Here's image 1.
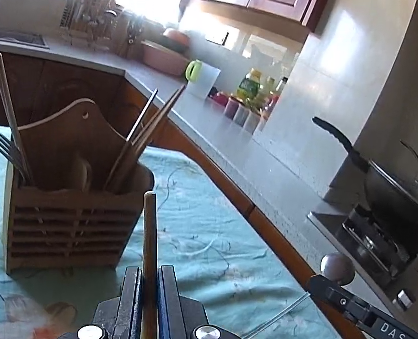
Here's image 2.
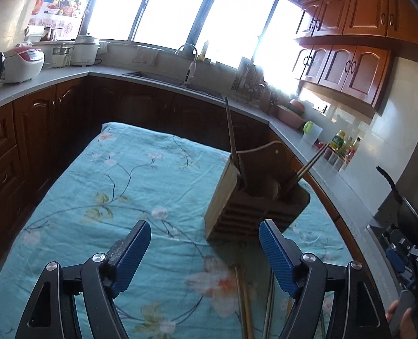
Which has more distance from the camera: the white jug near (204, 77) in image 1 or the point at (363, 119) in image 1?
The white jug near (204, 77) in image 1.
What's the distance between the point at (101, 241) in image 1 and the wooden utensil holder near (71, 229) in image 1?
4.4 cm.
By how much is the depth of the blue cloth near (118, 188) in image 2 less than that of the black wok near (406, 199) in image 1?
25.1 cm.
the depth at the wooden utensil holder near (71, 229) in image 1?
28.4 cm.
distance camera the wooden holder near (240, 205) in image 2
25.4 cm.
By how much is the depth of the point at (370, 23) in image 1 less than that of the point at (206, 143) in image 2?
54.3 cm.
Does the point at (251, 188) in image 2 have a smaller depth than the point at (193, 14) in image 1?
Yes.
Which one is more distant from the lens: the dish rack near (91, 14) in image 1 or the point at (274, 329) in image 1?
The dish rack near (91, 14) in image 1.
